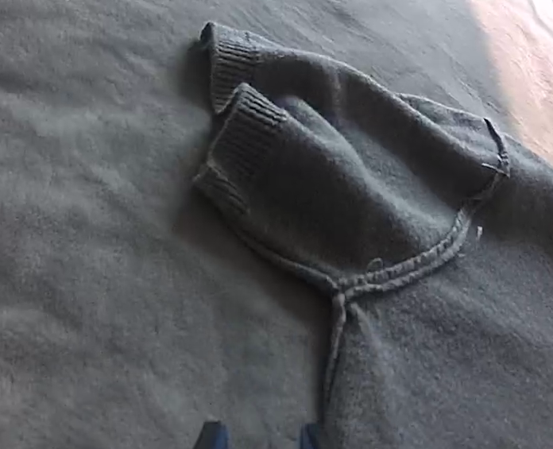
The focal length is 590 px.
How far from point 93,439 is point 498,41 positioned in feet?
1.630

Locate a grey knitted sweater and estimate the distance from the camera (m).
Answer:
(388,230), 0.232 m

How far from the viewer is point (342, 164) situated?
22.5cm

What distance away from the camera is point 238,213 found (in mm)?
206

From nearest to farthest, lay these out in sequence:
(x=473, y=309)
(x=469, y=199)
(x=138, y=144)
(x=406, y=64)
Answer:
1. (x=138, y=144)
2. (x=473, y=309)
3. (x=469, y=199)
4. (x=406, y=64)

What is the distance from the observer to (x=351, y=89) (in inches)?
10.92

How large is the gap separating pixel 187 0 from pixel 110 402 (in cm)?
20.1

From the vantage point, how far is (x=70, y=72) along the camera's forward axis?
209 millimetres

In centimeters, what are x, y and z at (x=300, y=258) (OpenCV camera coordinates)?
(0.8, 1.2, 20.8)

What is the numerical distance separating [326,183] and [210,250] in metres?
0.053

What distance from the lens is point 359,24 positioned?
14.04 inches

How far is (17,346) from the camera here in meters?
0.144

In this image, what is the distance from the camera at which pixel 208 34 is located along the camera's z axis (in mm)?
252

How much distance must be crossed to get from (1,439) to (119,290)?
0.057 metres

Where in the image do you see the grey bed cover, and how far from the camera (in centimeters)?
(29, 133), 18.3 centimeters

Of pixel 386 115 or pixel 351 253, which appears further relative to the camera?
pixel 386 115

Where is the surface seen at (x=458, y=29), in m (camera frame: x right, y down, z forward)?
(0.150, -0.164, 0.458)

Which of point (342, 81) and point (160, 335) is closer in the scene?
point (160, 335)

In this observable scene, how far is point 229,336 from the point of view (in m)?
0.180
